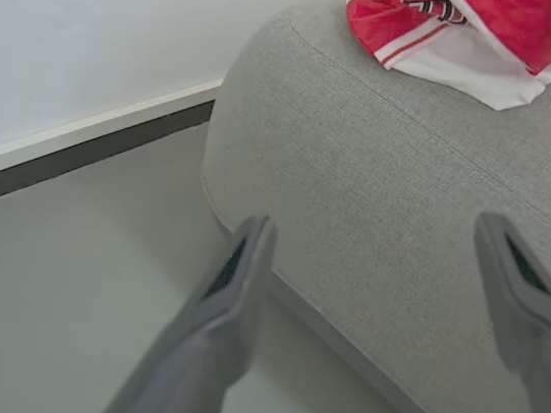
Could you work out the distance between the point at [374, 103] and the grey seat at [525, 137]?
The 3D distance between the point at [374, 103] and the grey seat at [525, 137] comes to 12.0 centimeters.
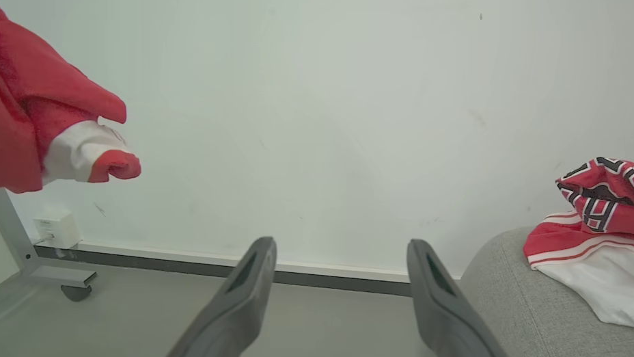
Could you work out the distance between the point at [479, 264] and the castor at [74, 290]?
The 3D distance between the point at [479, 264] and the castor at [74, 290] comes to 92.6 centimeters.
